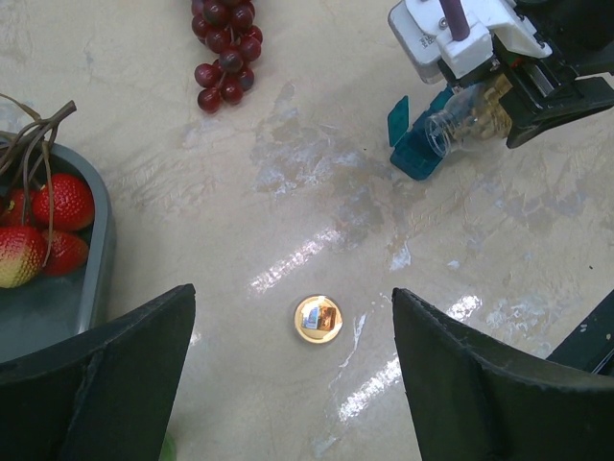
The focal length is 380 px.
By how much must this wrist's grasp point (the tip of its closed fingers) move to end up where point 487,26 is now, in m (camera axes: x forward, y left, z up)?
(0.024, -0.089, 0.121)

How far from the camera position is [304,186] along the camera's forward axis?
1.098ft

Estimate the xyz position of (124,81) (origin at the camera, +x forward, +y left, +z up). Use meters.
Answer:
(0.348, 0.177, 0.143)

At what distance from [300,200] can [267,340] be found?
12.2cm

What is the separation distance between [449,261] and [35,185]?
1.064 feet

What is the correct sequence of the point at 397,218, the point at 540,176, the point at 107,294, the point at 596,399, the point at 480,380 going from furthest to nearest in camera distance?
1. the point at 540,176
2. the point at 397,218
3. the point at 107,294
4. the point at 480,380
5. the point at 596,399

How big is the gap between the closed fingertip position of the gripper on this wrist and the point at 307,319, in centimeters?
15.2

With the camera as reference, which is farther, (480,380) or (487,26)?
(487,26)

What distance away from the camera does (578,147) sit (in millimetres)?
371

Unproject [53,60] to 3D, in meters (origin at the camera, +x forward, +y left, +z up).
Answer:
(0.347, 0.244, 0.162)

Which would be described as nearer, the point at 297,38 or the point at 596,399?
the point at 596,399

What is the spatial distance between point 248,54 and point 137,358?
29.7cm

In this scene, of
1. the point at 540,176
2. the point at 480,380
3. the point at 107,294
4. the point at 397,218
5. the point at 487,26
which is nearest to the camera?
the point at 480,380

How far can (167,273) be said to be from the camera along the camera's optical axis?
304 millimetres

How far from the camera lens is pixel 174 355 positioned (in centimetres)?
12.4

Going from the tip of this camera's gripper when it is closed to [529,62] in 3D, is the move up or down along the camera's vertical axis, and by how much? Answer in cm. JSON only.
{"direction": "up", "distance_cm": 11.9}

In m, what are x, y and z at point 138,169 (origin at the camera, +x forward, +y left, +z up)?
(0.326, 0.153, 0.056)

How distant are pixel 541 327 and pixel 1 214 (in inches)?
17.01

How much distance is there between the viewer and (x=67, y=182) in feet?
0.85

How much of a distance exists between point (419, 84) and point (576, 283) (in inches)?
9.34

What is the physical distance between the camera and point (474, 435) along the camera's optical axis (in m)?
0.07

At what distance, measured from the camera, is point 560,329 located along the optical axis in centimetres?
32.0

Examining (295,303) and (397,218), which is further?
(397,218)

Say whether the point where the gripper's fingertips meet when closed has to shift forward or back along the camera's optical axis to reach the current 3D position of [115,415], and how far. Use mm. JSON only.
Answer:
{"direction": "back", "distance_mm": 61}

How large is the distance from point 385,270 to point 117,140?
0.26 m

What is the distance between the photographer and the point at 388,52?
0.38 m

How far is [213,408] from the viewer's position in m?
0.28
